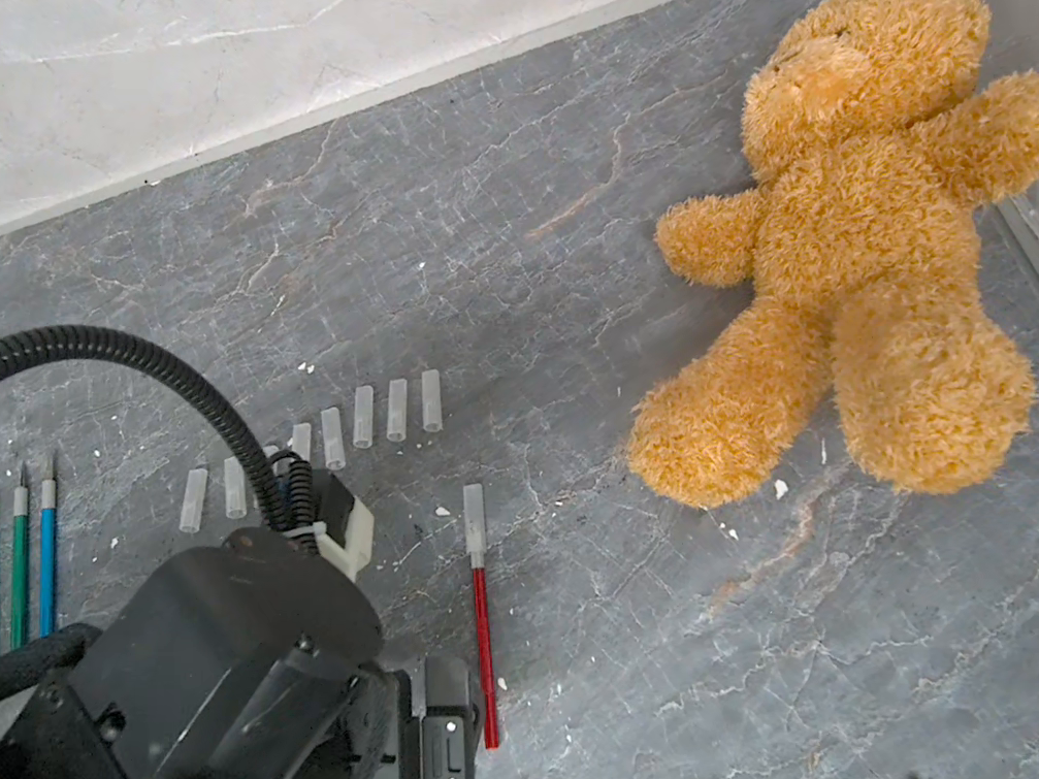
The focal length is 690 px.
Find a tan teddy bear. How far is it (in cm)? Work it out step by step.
Position in the image: (876, 143)
Edge pixels: (664, 217), (977, 265)
Span in the image = sqrt((977 - 664)^2 + (265 - 217)^2) = 317 px
True span: about 17.6 cm
Depth = focal length * true span / span in the image = 690 * 17.6 / 317 = 38.3 cm
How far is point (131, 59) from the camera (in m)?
0.529
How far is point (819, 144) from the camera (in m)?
0.401
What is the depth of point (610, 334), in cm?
46.7
